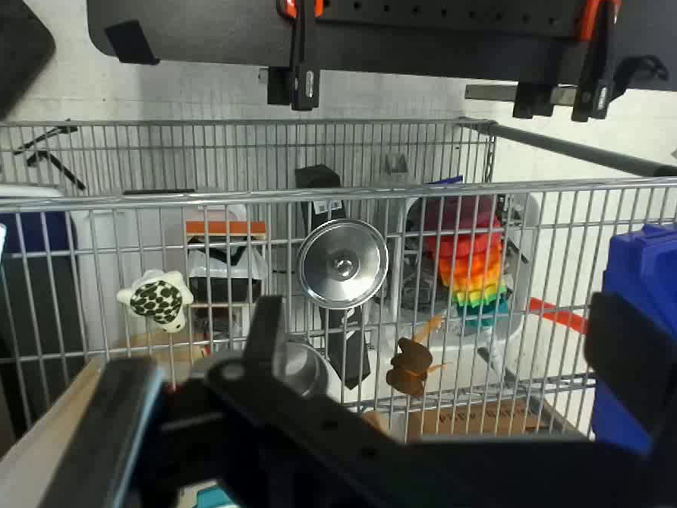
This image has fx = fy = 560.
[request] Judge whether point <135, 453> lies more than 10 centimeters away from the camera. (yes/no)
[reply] no
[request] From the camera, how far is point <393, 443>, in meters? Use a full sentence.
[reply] The estimated depth of point <393, 443> from the camera is 0.09 meters.
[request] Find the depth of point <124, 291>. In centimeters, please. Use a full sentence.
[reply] Point <124, 291> lies at roughly 51 centimeters from the camera.
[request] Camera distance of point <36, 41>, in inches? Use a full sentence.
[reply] The distance from the camera to point <36, 41> is 40 inches.
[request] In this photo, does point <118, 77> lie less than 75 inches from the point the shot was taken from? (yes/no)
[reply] yes
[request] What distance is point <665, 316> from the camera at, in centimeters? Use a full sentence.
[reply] Relative to the camera, point <665, 316> sits at a depth of 56 centimeters.
